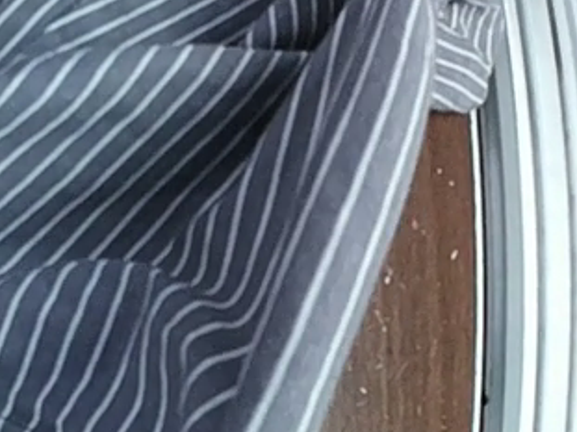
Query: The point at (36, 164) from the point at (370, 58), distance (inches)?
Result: It's about 3.0 inches.
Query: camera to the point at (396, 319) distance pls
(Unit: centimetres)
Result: That's 20.8 centimetres.
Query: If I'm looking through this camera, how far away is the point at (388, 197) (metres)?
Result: About 0.098 metres from the camera.
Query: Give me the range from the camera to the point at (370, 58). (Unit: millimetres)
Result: Its depth is about 117 millimetres.
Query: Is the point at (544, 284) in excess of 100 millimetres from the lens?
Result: Yes.
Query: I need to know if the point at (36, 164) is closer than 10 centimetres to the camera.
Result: No.
